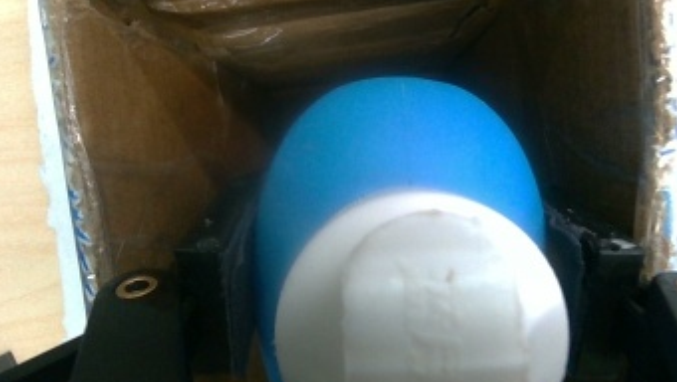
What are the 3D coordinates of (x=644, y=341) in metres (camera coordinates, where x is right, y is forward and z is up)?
(0.047, 0.066, -0.023)

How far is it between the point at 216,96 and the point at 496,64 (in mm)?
91

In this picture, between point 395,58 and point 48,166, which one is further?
point 48,166

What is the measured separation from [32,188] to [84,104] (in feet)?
0.770

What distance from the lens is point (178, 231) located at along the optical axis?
0.091 m

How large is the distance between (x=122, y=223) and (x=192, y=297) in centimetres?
2.7

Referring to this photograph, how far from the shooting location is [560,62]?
0.096 meters

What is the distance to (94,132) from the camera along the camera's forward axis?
8.1 centimetres

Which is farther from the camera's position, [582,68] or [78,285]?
[78,285]

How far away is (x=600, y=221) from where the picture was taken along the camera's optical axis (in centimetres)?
7.3

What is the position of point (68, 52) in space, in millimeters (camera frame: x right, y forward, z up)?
(-48, 76, 25)

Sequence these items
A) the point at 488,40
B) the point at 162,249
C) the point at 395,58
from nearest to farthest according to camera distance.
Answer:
the point at 162,249
the point at 488,40
the point at 395,58

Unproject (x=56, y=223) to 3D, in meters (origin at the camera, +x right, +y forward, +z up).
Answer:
(-0.169, 0.262, -0.020)

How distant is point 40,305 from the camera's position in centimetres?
27.2

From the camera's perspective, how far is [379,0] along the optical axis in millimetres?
118

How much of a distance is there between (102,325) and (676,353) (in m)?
0.078

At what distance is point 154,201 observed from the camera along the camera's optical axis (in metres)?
0.099

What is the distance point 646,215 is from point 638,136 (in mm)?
14

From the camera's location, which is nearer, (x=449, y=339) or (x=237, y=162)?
(x=449, y=339)

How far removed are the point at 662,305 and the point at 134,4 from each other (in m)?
0.117

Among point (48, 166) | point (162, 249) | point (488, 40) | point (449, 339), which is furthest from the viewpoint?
point (48, 166)

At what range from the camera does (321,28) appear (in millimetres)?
135

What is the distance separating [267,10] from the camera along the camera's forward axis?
0.118 meters
